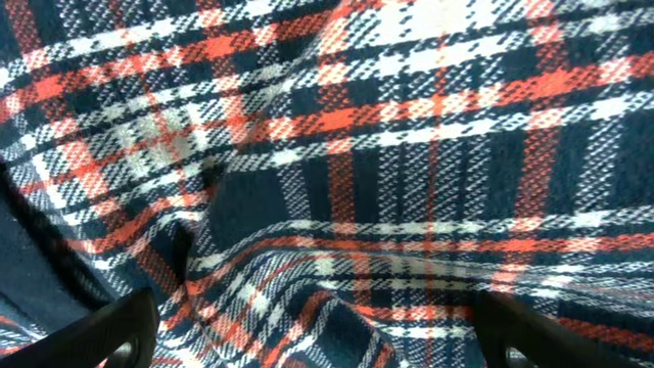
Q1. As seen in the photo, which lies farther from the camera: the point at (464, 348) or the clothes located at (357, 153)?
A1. point at (464, 348)

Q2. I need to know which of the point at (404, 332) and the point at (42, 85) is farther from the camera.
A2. point at (404, 332)

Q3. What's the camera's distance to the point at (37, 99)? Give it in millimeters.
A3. 80

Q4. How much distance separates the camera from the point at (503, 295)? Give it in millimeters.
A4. 87

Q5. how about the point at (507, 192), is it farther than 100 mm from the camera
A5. no

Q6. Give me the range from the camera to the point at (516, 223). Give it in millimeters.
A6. 77

